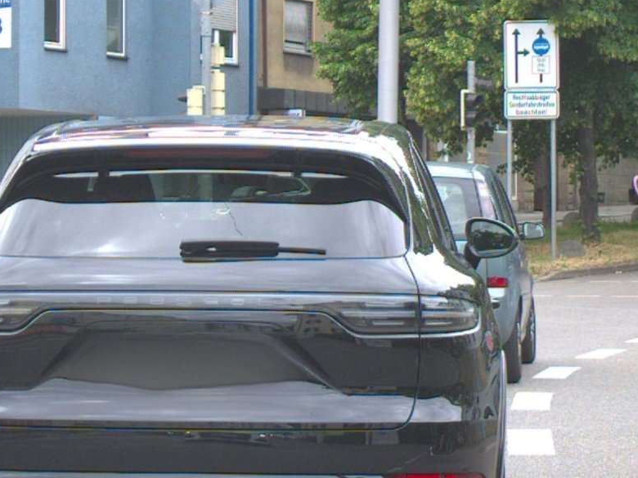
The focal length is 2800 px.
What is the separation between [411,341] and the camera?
27.1 feet

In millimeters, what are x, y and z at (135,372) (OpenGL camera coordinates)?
(-534, -385, -8130)

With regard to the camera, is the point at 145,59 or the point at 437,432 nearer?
the point at 437,432

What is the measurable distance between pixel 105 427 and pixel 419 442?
942mm

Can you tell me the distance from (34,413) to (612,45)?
1594 inches

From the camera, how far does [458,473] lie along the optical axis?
822cm

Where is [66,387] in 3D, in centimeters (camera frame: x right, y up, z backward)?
(-75, -44, -838)

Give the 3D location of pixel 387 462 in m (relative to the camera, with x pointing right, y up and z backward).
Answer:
(0.20, -0.64, -8.15)

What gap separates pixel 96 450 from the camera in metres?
8.08

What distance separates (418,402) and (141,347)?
82cm

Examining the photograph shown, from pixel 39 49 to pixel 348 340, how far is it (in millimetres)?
50731

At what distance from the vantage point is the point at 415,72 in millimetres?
45574

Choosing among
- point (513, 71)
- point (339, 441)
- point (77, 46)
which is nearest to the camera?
point (339, 441)

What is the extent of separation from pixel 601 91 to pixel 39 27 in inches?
593

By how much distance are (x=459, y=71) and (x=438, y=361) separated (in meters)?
38.6

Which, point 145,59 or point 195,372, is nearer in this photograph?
point 195,372

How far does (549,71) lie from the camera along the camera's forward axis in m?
46.0

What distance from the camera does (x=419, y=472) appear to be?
812cm

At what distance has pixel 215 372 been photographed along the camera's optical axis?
8.13m

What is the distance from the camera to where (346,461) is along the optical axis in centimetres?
812

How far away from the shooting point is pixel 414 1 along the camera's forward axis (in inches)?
1792

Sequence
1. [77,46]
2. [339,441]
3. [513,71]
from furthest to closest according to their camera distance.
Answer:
1. [77,46]
2. [513,71]
3. [339,441]
